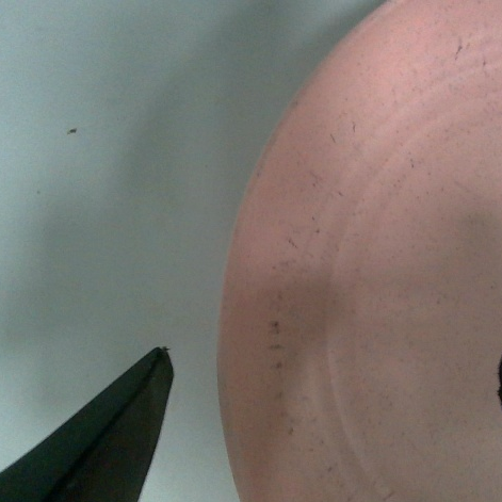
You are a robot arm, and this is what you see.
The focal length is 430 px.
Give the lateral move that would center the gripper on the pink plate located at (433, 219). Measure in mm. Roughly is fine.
38 mm right
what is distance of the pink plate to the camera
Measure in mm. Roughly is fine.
~136 mm
